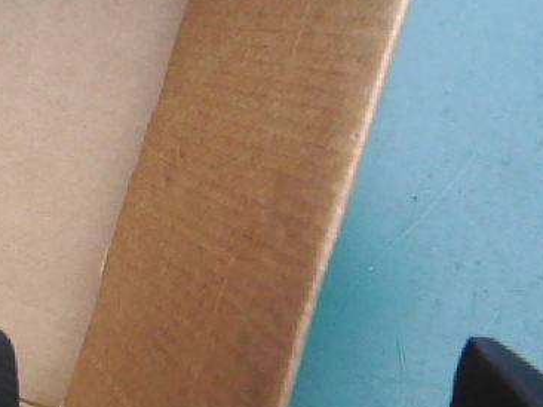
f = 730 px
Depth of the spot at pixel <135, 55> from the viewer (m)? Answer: Roughly 0.257 m
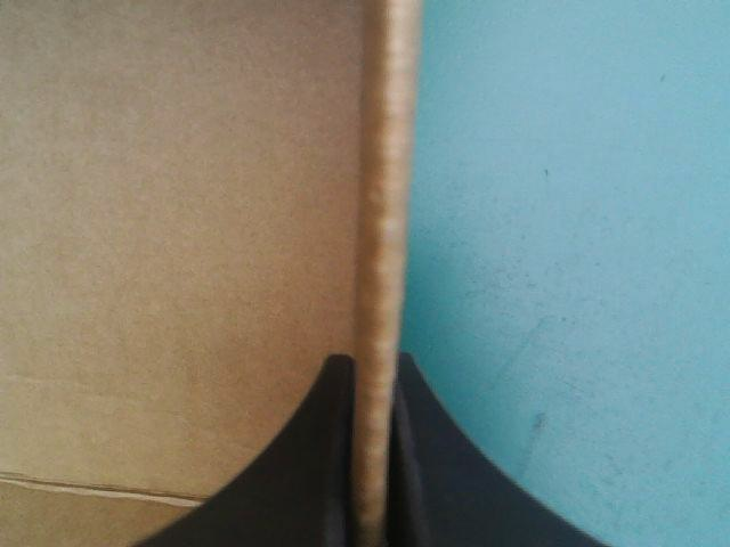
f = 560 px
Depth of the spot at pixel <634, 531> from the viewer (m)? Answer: Roughly 0.297 m
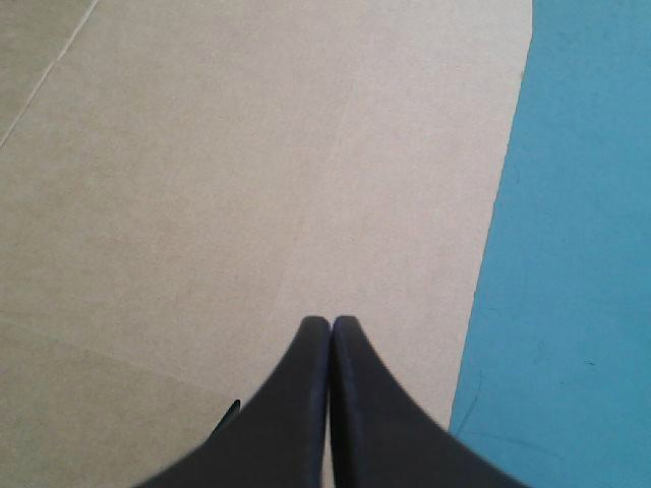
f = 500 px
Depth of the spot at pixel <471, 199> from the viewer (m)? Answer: Roughly 0.289 m
